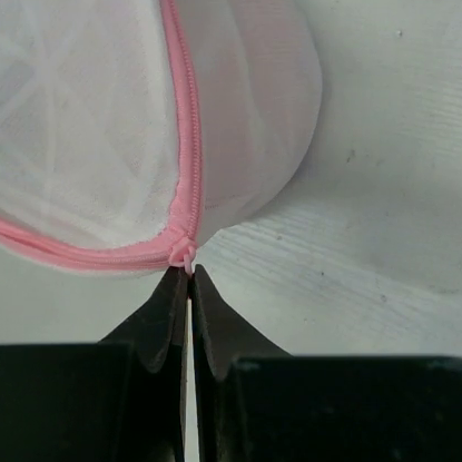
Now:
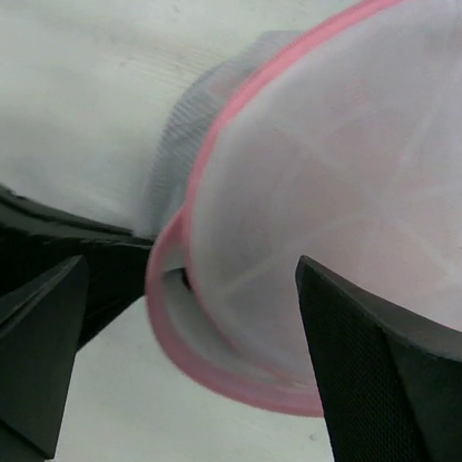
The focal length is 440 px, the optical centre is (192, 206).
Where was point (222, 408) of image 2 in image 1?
hidden
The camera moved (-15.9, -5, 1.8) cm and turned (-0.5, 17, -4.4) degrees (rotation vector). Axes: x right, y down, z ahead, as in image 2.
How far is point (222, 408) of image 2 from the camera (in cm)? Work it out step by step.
In image 1: hidden, so can't triangulate
Depth ≈ 28.4 cm
